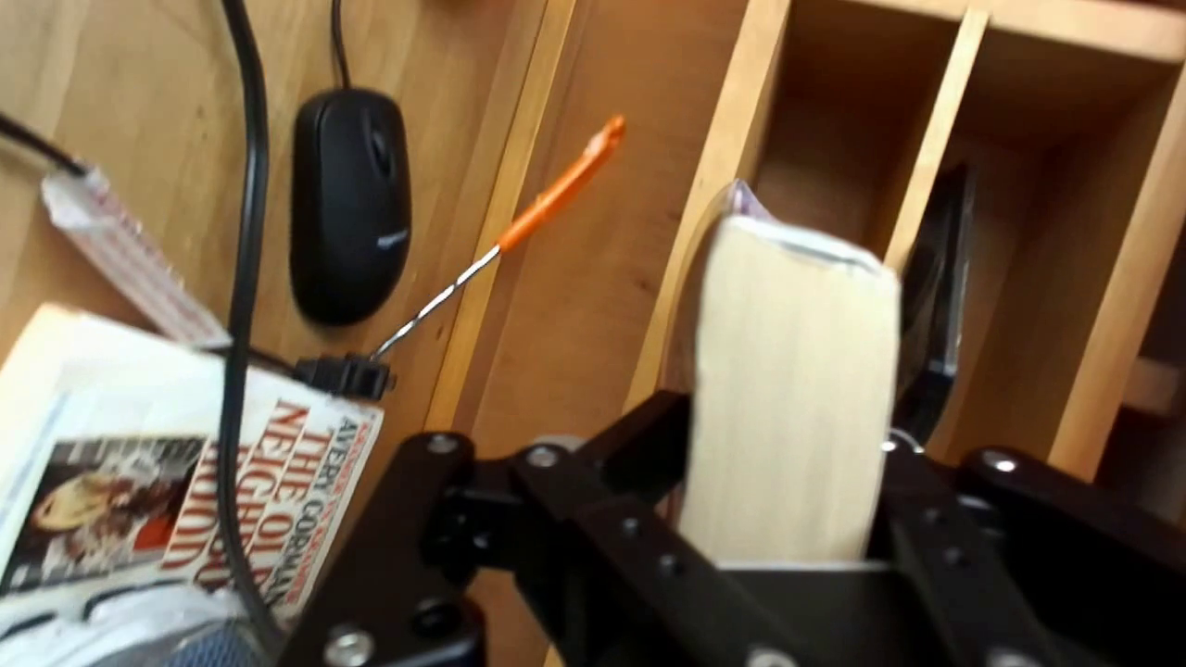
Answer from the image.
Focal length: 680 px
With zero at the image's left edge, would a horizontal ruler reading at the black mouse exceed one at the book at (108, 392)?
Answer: yes
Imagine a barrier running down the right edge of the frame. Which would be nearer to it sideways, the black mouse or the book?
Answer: the black mouse
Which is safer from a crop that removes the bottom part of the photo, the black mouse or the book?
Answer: the black mouse
